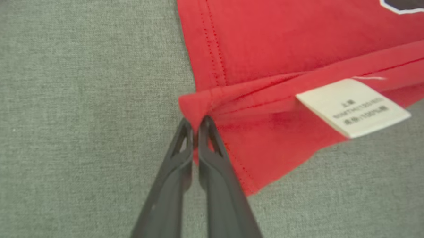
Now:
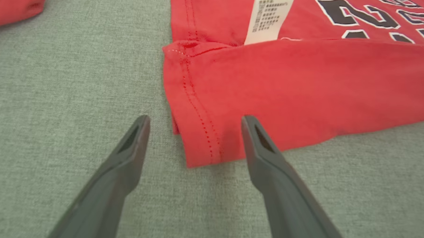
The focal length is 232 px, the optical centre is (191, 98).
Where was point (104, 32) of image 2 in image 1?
out of view
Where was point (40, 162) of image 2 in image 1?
[72, 162]
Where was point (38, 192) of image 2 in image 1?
[79, 190]
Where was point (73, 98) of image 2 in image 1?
[85, 89]
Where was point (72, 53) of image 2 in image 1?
[68, 31]
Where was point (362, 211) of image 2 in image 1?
[373, 168]
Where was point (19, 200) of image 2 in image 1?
[62, 199]
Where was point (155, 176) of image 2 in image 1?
hidden
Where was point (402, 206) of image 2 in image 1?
[409, 159]
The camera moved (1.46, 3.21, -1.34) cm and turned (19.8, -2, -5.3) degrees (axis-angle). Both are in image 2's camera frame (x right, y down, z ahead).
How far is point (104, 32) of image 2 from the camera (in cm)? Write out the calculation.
Same point in image 1: out of view, so can't triangulate
Depth by eye ~ 16.2 cm
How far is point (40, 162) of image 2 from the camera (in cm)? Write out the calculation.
Same point in image 1: (72, 162)
Lens distortion: small
Without the rotation = (72, 162) rotated by (-19.8, 2, 5.3) degrees = (53, 245)
Parallax in y = 245 - 162 = 83 px
Pixels from centre = 245 - 98 = 147 px
Depth = (focal length * move down - pixels from centre * move ahead) / parallax = (232 * 3.21 - 147 * (-1.34)) / 83 = (744.72 - (-196.98)) / 83 = 941.7 / 83 = 11.3 cm
